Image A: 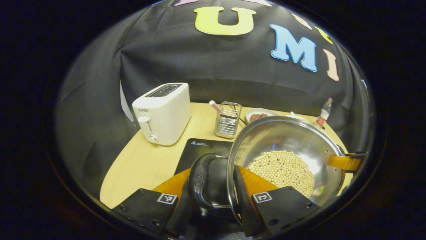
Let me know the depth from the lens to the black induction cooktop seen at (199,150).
11 inches
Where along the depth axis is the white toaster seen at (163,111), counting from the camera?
10 inches
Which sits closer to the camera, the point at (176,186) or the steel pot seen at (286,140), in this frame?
the point at (176,186)
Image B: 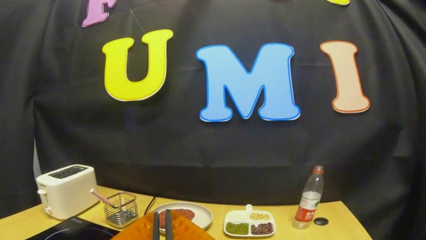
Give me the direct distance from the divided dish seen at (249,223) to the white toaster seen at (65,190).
23 inches
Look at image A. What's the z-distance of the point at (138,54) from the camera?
16 inches
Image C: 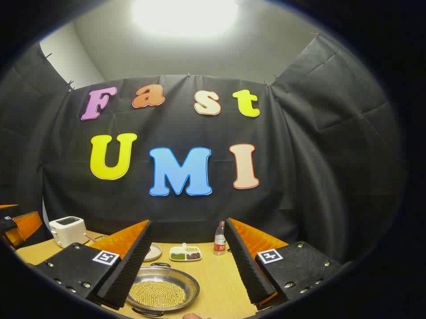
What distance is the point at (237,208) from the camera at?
31 inches
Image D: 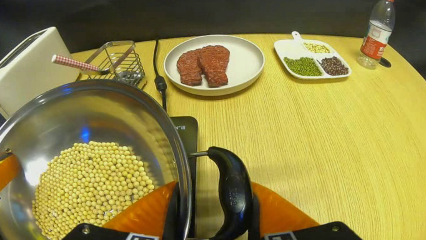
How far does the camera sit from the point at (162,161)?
7 inches
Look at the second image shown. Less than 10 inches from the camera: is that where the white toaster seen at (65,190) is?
nope
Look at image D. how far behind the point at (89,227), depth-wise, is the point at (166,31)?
17 inches
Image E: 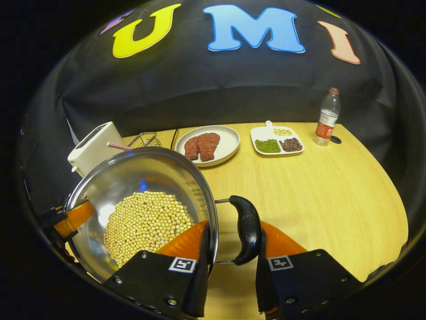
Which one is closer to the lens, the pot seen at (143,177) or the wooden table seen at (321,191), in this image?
the pot
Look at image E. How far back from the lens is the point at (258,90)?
17 inches
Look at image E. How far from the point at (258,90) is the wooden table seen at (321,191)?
17 inches
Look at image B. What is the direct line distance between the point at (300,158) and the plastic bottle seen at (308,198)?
8 inches
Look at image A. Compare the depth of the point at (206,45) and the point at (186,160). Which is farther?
the point at (206,45)
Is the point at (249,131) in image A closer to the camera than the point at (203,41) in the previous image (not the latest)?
yep
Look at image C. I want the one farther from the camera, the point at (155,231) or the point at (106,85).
the point at (106,85)
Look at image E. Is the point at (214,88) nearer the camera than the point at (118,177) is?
nope
